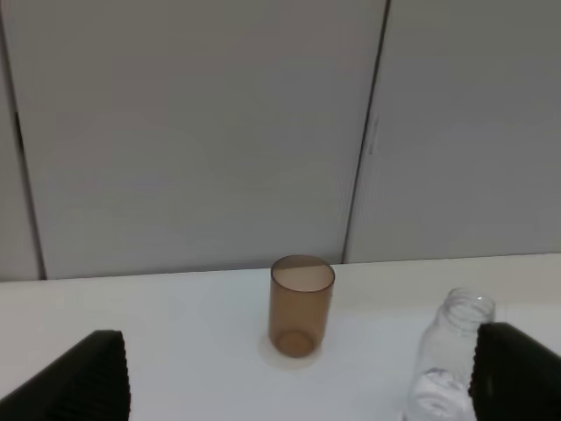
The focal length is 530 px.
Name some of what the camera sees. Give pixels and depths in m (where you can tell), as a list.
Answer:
- amber cup (301,305): 0.535 m
- bottle (450,359)

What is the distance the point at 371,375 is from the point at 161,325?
0.774 ft

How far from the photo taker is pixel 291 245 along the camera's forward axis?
2.334 ft

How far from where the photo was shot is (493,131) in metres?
0.664

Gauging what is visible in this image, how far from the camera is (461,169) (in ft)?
2.253

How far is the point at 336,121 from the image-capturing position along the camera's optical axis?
2.030 ft

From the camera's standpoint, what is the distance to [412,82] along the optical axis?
60.6cm

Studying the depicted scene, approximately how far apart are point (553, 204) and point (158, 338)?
555 mm

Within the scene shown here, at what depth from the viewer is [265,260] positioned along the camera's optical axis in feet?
2.353

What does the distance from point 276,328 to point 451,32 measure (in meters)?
0.370

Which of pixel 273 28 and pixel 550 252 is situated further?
pixel 550 252

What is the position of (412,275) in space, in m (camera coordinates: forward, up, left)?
(0.724, -0.093, -0.180)

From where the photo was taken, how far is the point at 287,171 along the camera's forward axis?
2.121 ft

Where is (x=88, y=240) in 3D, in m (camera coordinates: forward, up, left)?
(0.651, -0.041, 0.231)

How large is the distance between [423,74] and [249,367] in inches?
14.66

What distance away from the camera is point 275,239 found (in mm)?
702

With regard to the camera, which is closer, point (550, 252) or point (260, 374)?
point (260, 374)
